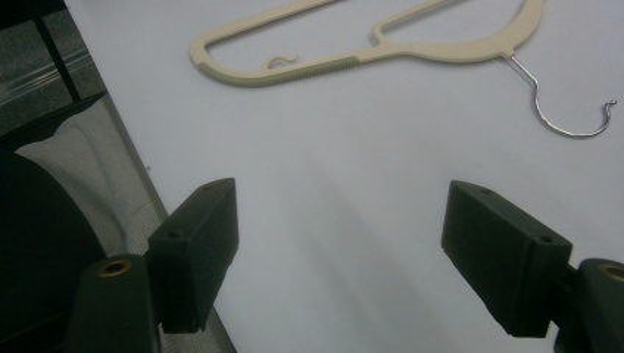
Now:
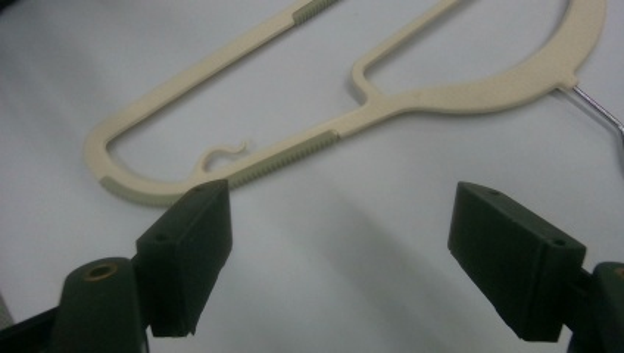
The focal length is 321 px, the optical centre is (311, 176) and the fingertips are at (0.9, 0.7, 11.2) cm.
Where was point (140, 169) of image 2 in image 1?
[226, 62]
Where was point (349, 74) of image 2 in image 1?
[371, 29]
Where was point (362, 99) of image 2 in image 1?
[377, 43]
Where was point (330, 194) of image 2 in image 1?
[346, 104]
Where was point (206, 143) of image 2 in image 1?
[272, 53]
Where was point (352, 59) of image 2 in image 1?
[375, 21]
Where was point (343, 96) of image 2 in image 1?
[364, 42]
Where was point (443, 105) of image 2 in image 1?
[427, 53]
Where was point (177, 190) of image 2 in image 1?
[249, 76]
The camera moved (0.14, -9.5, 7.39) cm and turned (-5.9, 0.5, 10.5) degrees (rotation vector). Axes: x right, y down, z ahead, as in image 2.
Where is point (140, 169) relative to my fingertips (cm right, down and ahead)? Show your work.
Match in image 1: (226, 62)
Lens distortion: small
Corrected for the turn = (226, 62) rotated by (5.9, -0.5, -10.5) degrees = (196, 42)
Parallax in y = 42 - 169 = -127 px
Pixels from centre = 42 - 176 = -134 px
Depth = (focal length · move down - pixels from centre · move ahead) / parallax = (321 · (-9.5) - (-134) · 7.39) / (-127) = (-3049.5 - (-990.26)) / (-127) = -2059.24 / (-127) = 16.2 cm
Right of the camera = (x - centre x) · depth / focal length = (140 - 311) · 16.2 / 321 = -8.6 cm
Down from the camera = (y - centre y) · depth / focal length = (169 - 176) · 16.2 / 321 = -0.4 cm
From the fingertips = (right, down, depth) - fingertips = (-8.6, -0.4, 16.2) - (0.9, 0.7, 11.2) = (-9.5, -1.1, 5.0) cm
If I closed now, would that point be between the fingertips? no
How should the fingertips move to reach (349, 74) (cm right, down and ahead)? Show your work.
Match in image 1: (371, 29)
Lens distortion: small
Corrected for the turn = (371, 29) rotated by (5.9, -0.5, -10.5) degrees = (339, -22)
Parallax in y = -22 - 74 = -96 px
Pixels from centre = -22 - 176 = -198 px
Depth = (focal length · move down - pixels from centre · move ahead) / parallax = (321 · (-9.5) - (-198) · 7.39) / (-96) = (-3049.5 - (-1463.22)) / (-96) = -1586.28 / (-96) = 16.5 cm
Right of the camera = (x - centre x) · depth / focal length = (349 - 311) · 16.5 / 321 = 2.0 cm
Down from the camera = (y - centre y) · depth / focal length = (74 - 176) · 16.5 / 321 = -5.2 cm
From the fingertips = (right, down, depth) - fingertips = (2.0, -5.2, 16.5) - (0.9, 0.7, 11.2) = (1.1, -5.9, 5.3) cm
If I closed now, would that point be between the fingertips? no
